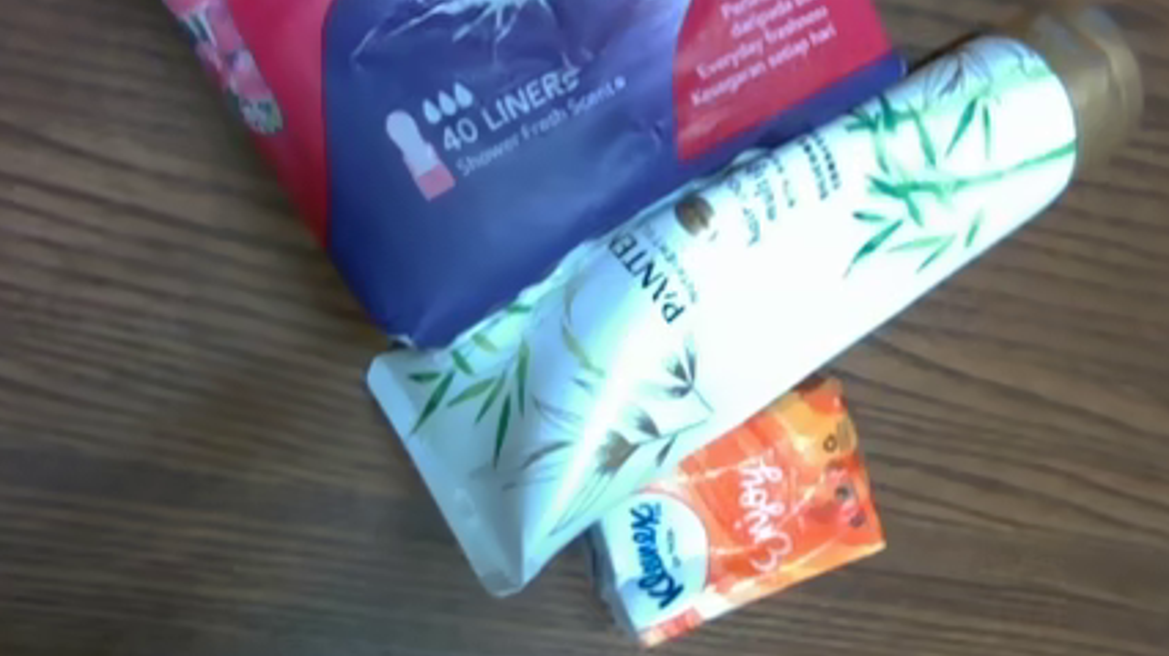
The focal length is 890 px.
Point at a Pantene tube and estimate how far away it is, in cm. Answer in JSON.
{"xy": [701, 306], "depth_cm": 20.0}
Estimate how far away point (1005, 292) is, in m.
0.283
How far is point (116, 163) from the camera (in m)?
0.201
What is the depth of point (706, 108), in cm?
18.5
